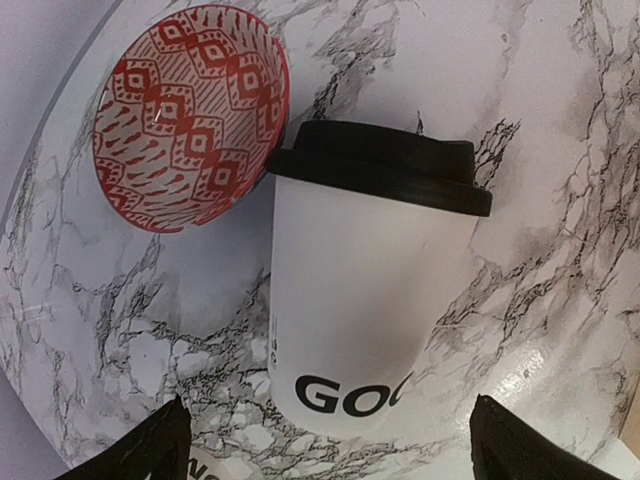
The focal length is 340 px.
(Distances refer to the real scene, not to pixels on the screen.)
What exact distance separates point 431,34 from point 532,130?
0.080 m

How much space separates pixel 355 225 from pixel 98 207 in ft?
0.738

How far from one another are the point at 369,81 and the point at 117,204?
152 mm

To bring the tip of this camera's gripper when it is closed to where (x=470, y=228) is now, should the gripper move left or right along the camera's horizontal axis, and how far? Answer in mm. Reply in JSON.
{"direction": "right", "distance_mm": 47}

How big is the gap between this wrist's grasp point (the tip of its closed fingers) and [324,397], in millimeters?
28

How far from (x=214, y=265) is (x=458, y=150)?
15.6 cm

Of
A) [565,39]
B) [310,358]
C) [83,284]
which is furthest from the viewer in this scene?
[83,284]

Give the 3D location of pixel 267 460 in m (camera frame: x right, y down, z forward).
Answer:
(-0.042, 0.151, 0.205)

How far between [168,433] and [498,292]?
16.8 cm

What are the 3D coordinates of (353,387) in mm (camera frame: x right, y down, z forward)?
(10, 52, 117)

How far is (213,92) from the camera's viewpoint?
0.591ft

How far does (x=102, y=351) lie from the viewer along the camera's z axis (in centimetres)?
23.1

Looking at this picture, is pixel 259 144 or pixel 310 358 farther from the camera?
pixel 259 144

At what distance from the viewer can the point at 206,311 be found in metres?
0.205

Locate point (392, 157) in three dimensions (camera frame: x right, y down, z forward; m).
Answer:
(0.019, -0.026, 0.095)

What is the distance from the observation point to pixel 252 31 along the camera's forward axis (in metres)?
0.135

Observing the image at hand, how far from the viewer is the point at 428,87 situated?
16.8 cm

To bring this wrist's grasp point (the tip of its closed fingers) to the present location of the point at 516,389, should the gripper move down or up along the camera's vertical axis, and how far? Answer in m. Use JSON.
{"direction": "down", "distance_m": 0.032}

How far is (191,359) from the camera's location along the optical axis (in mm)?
210

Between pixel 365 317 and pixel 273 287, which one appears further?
pixel 273 287

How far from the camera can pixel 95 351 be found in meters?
0.233

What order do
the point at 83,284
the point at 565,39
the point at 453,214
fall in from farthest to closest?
the point at 83,284
the point at 565,39
the point at 453,214

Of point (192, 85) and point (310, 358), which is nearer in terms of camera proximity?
point (310, 358)

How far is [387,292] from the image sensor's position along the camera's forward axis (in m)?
0.104

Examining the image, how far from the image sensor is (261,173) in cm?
13.5

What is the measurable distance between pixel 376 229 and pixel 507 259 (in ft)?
0.363

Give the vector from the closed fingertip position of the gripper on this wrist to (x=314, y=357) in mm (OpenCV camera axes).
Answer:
(-5, -14, 23)
